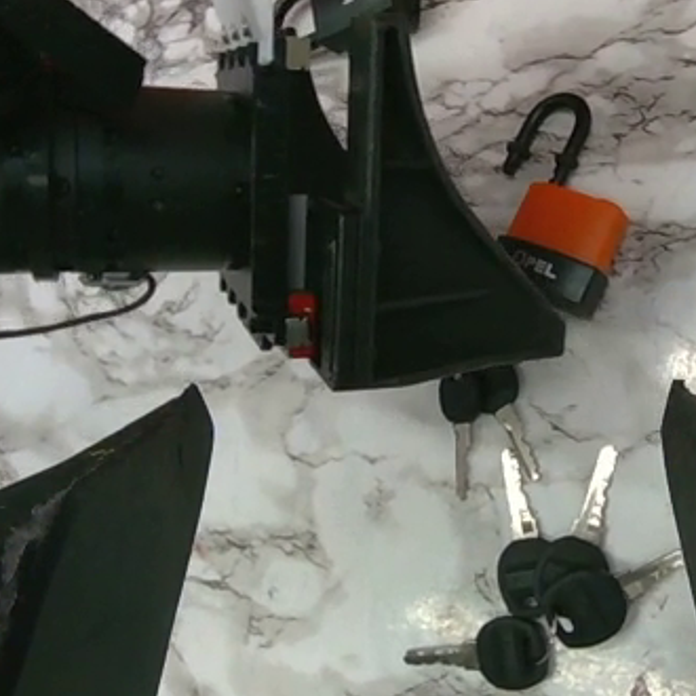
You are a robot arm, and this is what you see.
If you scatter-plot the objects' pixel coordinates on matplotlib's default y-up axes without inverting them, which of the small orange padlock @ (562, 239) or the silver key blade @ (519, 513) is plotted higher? the silver key blade
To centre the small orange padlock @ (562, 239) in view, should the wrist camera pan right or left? right
